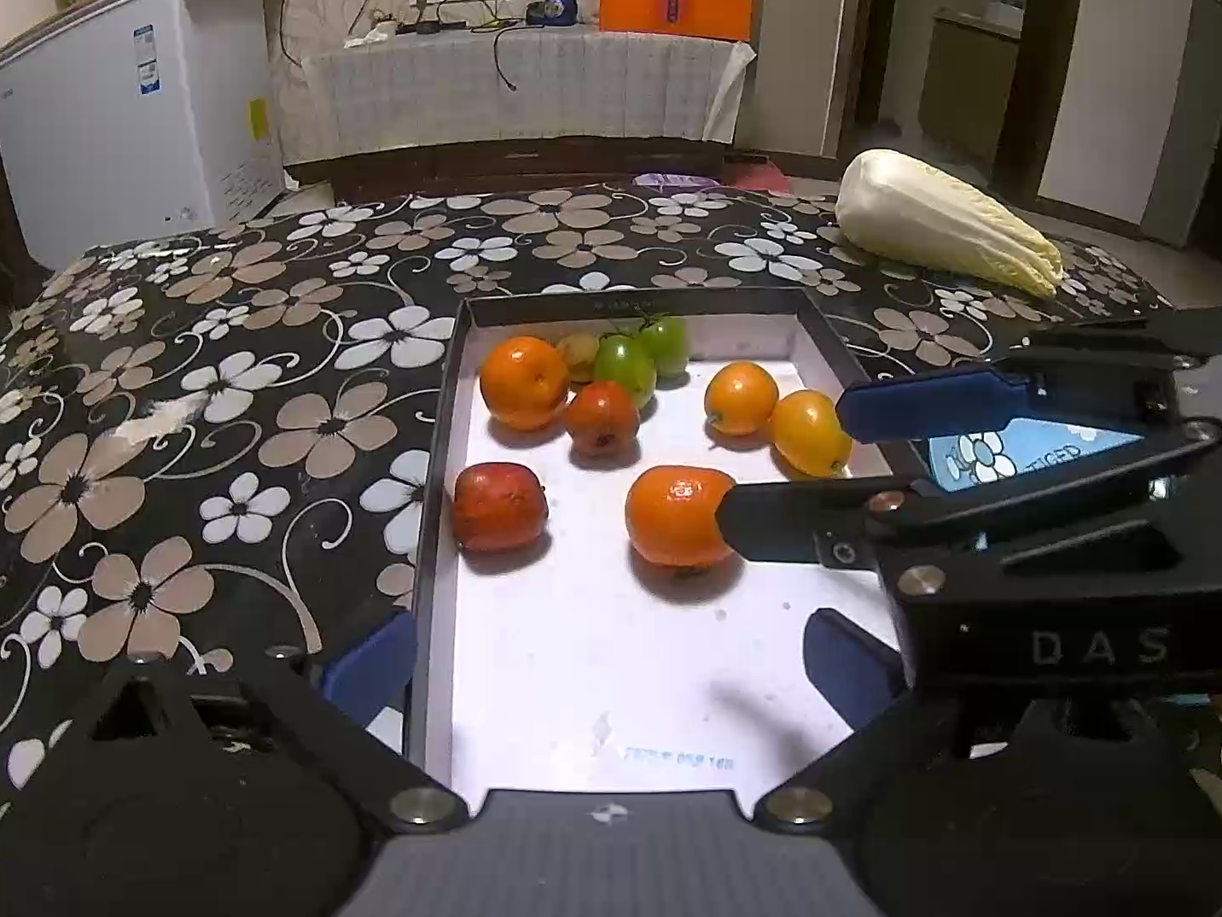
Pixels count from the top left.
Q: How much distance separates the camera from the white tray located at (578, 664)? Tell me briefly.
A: The white tray located at (578, 664) is at a depth of 8 inches.
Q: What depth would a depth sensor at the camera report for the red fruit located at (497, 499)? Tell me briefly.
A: The estimated depth of the red fruit located at (497, 499) from the camera is 8 inches.
